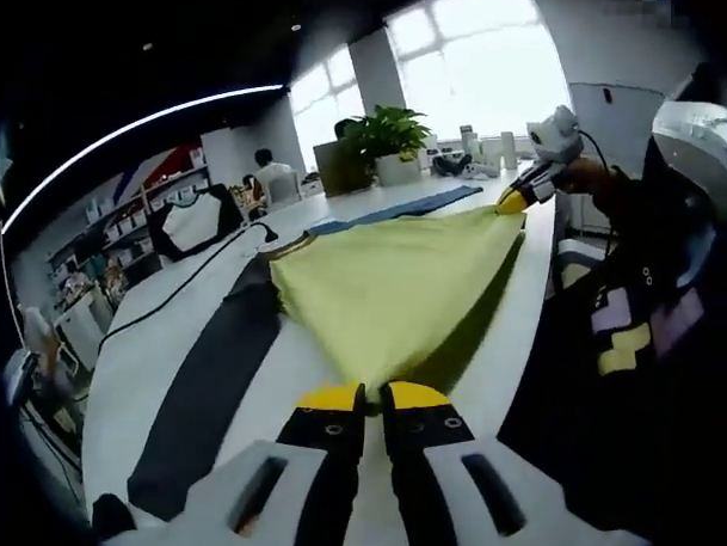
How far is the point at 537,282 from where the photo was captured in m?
0.205

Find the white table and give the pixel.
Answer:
(164, 344)

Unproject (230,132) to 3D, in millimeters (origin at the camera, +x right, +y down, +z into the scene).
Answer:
(-2912, -3013, 4244)

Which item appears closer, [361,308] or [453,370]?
[453,370]

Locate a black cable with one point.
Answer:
[186,282]

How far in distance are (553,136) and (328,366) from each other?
399mm

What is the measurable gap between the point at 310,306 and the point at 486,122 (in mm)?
2559

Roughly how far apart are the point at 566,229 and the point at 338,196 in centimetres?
203.7

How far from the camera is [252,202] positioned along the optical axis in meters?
2.950

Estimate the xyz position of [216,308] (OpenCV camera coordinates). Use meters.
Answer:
(-0.225, 0.055, 0.334)

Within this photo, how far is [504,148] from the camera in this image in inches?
35.04

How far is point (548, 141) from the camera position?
0.812 feet

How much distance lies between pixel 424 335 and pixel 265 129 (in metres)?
5.784

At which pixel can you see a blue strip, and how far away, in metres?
(398, 209), 0.564 metres

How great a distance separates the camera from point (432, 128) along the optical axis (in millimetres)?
2333

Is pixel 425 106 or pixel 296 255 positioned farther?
pixel 425 106

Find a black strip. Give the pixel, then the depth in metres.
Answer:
(213, 380), 0.190 metres

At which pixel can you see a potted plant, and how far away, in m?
[389, 135], 0.923 m

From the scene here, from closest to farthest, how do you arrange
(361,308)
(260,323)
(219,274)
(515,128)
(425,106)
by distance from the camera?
(361,308) < (260,323) < (219,274) < (515,128) < (425,106)

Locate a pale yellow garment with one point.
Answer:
(386,284)

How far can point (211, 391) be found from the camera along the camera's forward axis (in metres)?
0.177

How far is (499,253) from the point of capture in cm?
23.6

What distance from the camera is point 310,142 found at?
12.492 feet
